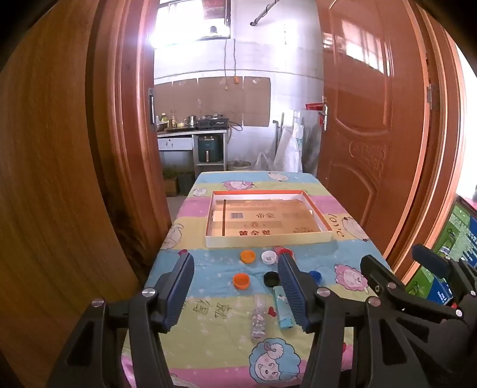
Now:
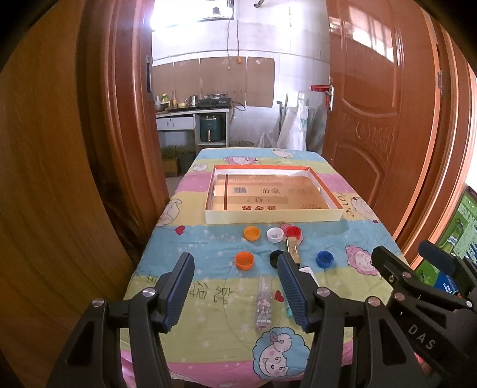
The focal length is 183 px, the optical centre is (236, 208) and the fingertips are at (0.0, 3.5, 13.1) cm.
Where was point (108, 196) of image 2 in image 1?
[118, 223]
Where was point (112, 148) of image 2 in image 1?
[120, 176]
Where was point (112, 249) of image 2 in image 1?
[122, 269]
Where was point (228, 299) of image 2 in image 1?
[227, 314]
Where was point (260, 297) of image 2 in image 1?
[255, 312]
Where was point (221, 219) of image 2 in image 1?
[220, 243]
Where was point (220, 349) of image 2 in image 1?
[221, 357]
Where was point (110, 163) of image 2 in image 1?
[118, 190]
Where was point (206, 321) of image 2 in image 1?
[208, 333]
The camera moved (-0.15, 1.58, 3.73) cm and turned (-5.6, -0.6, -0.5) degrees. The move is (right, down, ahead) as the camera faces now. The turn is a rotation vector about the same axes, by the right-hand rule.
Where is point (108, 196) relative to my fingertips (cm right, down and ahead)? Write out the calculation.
In image 1: (118, 223)
Lens distortion: too large to triangulate
Depth by eye ≈ 26.1 cm
Right of the camera ≈ -22.2 cm
Down from the camera ≈ -2.1 cm
From the fingertips = (right, down, depth) − fingertips = (-22.2, -2.1, 26.1) − (0.0, 3.5, 13.1) = (-22.2, -5.6, 13.0) cm
Between the fingers? no
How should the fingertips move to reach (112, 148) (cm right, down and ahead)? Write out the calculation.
In image 1: (120, 176)
Lens distortion: too large to triangulate
Depth by eye ≈ 23.4 cm
Right of the camera ≈ -20.1 cm
Down from the camera ≈ -9.7 cm
From the fingertips = (right, down, depth) − fingertips = (-20.1, -9.7, 23.4) − (0.0, 3.5, 13.1) = (-20.1, -13.2, 10.3) cm
Between the fingers? no
